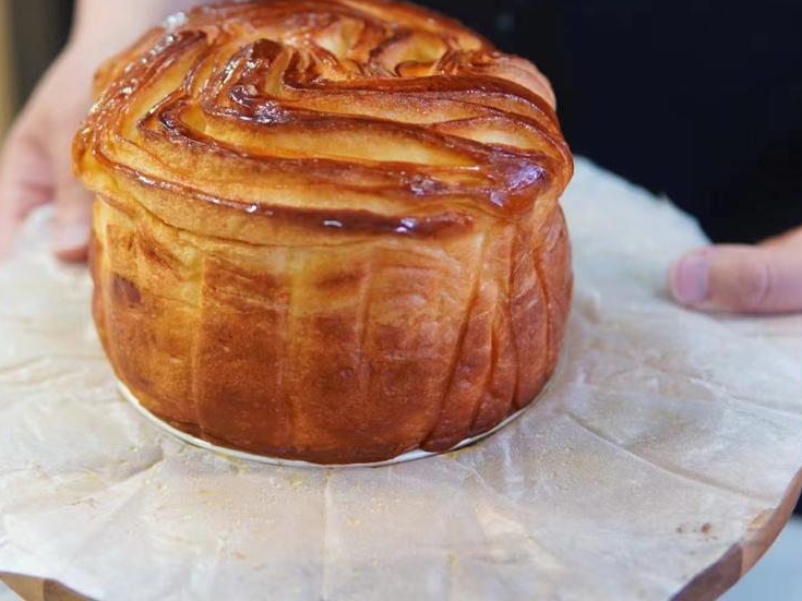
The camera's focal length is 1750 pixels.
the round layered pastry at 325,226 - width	156 mm
